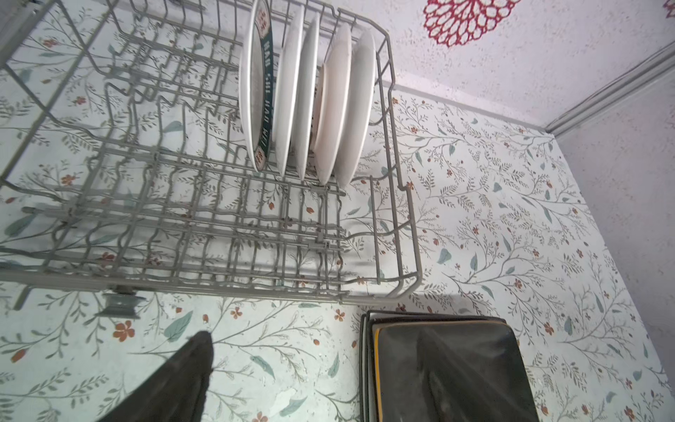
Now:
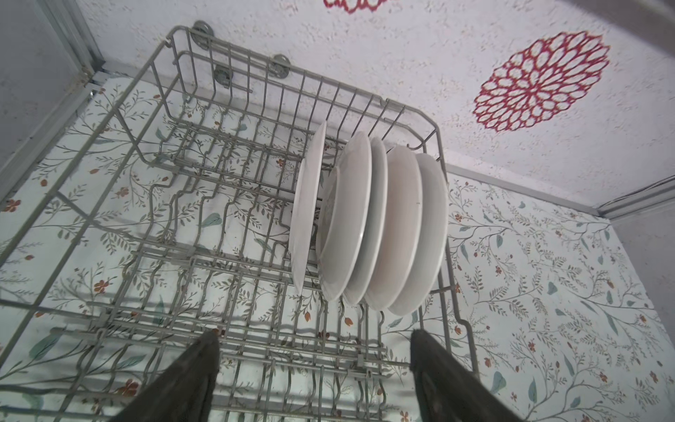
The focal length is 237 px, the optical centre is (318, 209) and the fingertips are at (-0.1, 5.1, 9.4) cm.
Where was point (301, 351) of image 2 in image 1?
[266, 230]
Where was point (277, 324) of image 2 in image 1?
[243, 211]
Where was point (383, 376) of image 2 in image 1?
[341, 250]
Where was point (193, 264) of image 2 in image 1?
[158, 163]
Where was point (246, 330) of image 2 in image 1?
[213, 216]
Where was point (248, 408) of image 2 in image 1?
[219, 271]
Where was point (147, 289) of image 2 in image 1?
[114, 183]
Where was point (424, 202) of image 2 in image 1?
[354, 69]
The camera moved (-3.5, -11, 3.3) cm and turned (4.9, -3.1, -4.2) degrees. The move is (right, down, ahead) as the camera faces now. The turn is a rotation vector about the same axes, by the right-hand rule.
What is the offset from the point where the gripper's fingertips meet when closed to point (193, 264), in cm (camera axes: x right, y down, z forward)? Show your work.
Same point in image 1: (158, 163)
Lens distortion: small
Without the rotation = (158, 163) rotated by (-4.9, 3.1, 4.2) degrees = (181, 174)
Parallax in y = 174 - 264 = -90 px
Pixels from centre = 174 - 209 = -35 px
Depth = (focal length * move down - pixels from centre * move ahead) / parallax = (237 * (-11) - (-35) * 3.3) / (-90) = (-2607 - (-115.5)) / (-90) = -2491.5 / (-90) = 27.7 cm
Right of the camera ≈ -14.4 cm
Down from the camera ≈ 6.1 cm
Offset = (right, down, depth) - fingertips = (-14.4, 6.1, 27.7) - (-0.1, 5.1, 9.4) = (-14.3, 1.0, 18.3) cm
Between the fingers? no
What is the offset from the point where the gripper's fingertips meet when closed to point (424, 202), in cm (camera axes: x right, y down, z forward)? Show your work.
Same point in image 1: (354, 69)
Lens distortion: small, but non-square pixels can throw off triangulation
Depth by eye ≈ 21.6 cm
Right of the camera = (x - centre x) * depth / focal length = (424 - 318) * 21.6 / 237 = 9.7 cm
Down from the camera = (y - centre y) * depth / focal length = (202 - 209) * 21.6 / 237 = -0.6 cm
Offset = (right, down, depth) - fingertips = (9.7, -0.6, 21.6) - (-0.1, 5.1, 9.4) = (9.8, -5.7, 12.2) cm
Between the fingers? no
